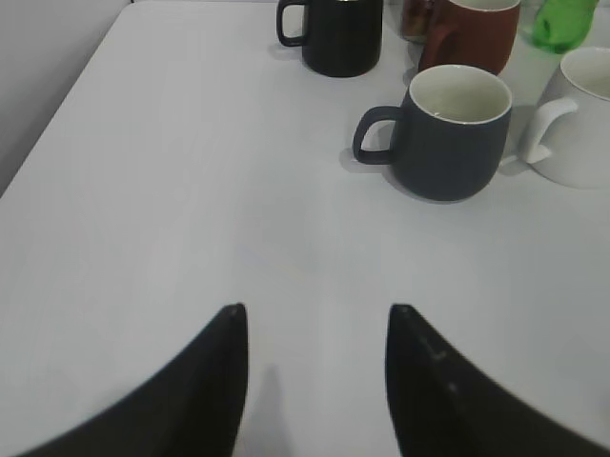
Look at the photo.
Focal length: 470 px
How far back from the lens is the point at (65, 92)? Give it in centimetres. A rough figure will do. 56
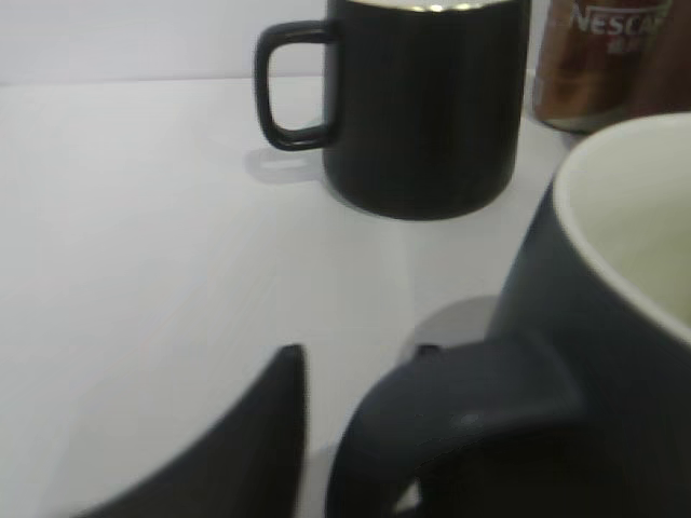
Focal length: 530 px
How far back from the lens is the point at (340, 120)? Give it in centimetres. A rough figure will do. 22
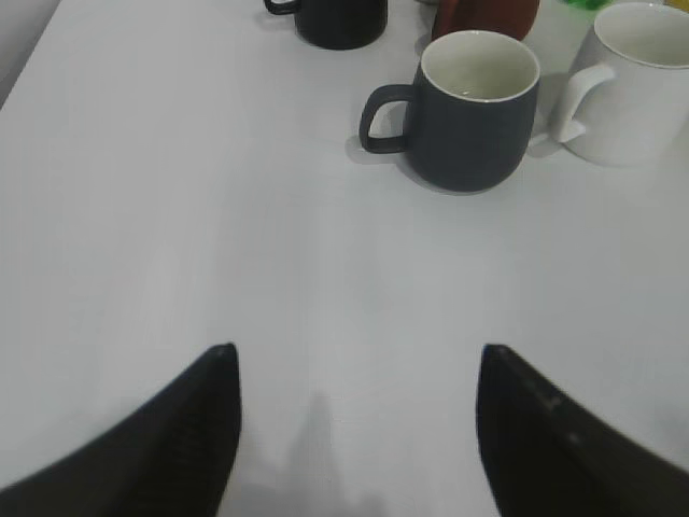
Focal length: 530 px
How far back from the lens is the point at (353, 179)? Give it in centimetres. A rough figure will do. 39
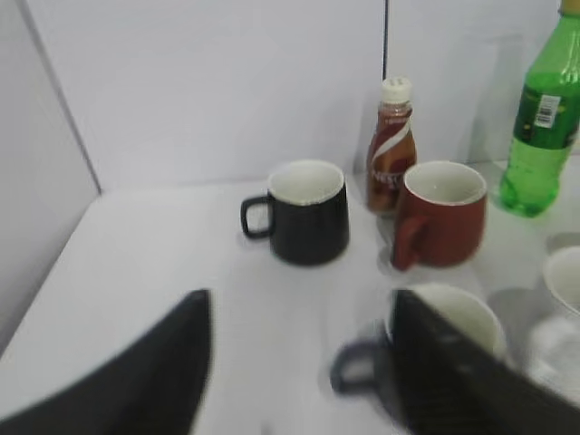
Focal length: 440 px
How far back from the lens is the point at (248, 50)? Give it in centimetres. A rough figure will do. 53
